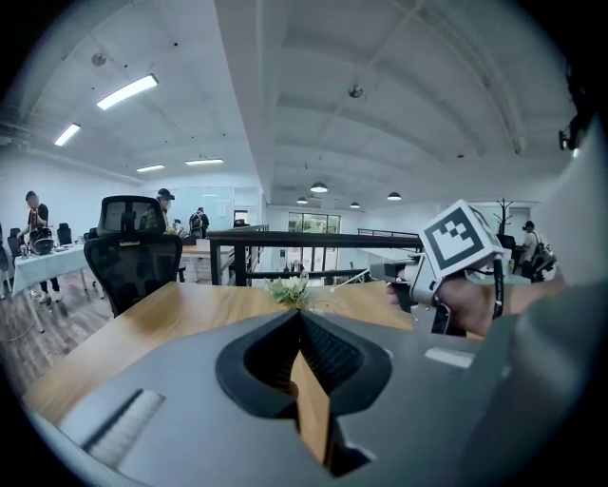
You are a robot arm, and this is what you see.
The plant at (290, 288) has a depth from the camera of 0.58 metres.
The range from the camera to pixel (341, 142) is 3.87 metres.
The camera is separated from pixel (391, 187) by 6.20 metres.
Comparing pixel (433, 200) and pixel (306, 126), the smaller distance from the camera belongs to pixel (306, 126).
